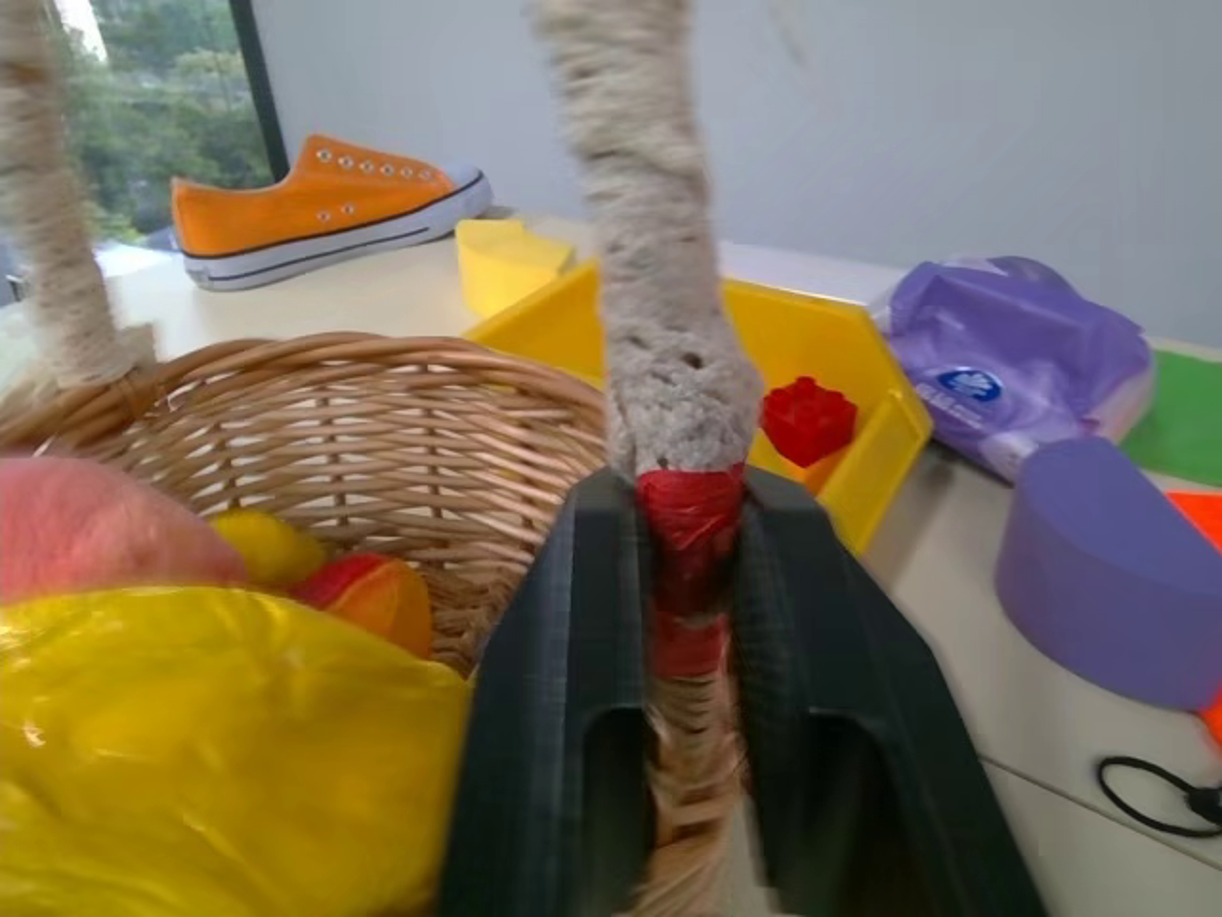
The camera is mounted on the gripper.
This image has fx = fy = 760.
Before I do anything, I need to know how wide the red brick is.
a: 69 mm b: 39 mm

b

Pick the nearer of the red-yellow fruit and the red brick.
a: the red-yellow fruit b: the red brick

a

